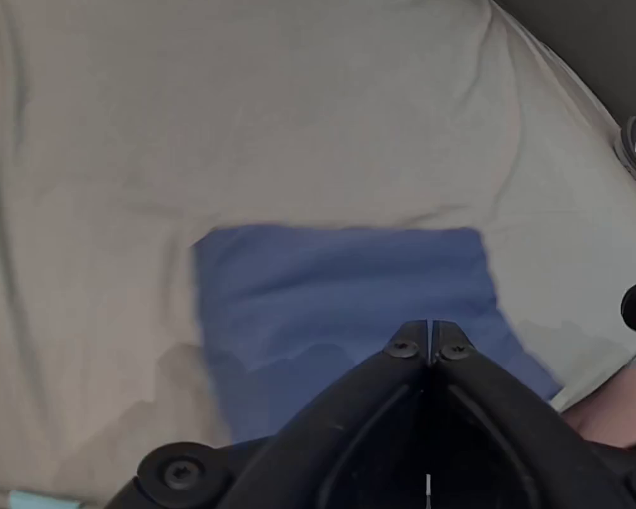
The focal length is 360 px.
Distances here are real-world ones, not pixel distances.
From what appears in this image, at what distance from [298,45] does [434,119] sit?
20.7cm

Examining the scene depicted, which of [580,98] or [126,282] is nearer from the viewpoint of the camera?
[126,282]

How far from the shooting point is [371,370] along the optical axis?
0.291 ft

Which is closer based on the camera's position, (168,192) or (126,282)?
(126,282)

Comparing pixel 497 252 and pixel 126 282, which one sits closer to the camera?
pixel 126 282

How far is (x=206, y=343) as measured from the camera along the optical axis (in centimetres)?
22.6

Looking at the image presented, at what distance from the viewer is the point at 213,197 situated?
28.0cm

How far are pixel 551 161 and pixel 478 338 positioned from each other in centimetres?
34.7

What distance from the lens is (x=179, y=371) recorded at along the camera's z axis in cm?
21.3

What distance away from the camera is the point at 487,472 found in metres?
0.066

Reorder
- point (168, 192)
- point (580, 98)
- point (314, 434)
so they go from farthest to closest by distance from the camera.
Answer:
1. point (580, 98)
2. point (168, 192)
3. point (314, 434)

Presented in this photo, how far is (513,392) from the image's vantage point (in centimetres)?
7.0

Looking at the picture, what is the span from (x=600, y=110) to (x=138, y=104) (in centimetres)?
98.1

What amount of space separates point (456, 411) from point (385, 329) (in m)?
0.181

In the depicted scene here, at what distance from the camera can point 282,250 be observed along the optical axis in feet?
0.893

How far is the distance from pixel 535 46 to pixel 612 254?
768 millimetres

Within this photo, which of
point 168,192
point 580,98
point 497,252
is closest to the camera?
point 168,192

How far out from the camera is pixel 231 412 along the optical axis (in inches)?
8.21

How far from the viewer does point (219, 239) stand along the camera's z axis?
26.4 cm

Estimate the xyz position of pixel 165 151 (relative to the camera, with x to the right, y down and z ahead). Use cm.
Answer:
(-13.3, -7.8, 28.7)

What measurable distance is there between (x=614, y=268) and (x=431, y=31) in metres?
0.545

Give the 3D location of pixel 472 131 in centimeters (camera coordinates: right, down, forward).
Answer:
(20.2, -16.1, 42.6)

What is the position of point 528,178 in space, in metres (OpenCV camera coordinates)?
(0.272, -0.093, 0.405)
